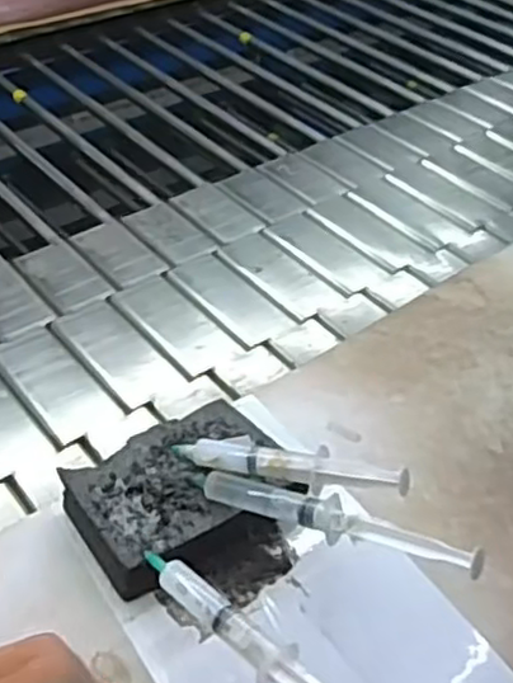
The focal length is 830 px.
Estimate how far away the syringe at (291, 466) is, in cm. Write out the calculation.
Opposite edges: (175, 445), (409, 489)
Physical size ≈ 13.7 cm
Apparent size = sqrt((409 - 175)^2 + (489 - 445)^2) = 238 px
Depth = focal length * physical size / apparent size = 830 * 13.7 / 238 = 47.8 cm
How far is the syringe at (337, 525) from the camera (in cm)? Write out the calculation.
Opposite edges: (196, 473), (481, 575)
Physical size ≈ 16.2 cm
Apparent size = sqrt((481 - 196)^2 + (575 - 473)^2) = 303 px
Depth = focal length * physical size / apparent size = 830 * 16.2 / 303 = 44.4 cm
